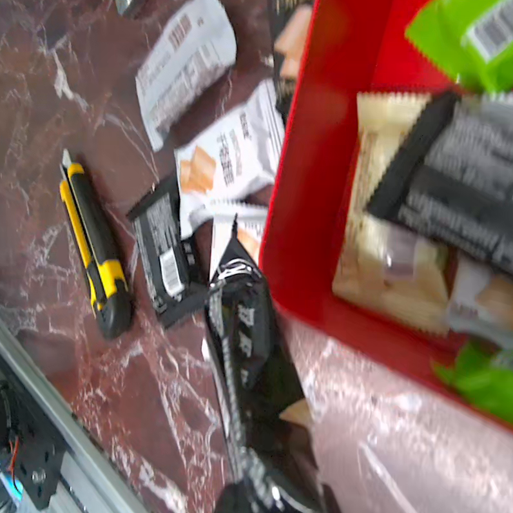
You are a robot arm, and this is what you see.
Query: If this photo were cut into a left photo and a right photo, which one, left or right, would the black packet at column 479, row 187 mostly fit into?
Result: right
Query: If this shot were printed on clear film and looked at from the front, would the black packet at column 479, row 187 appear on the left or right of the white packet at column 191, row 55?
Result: right
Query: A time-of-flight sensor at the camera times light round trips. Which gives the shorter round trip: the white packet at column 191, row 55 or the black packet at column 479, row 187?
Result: the black packet
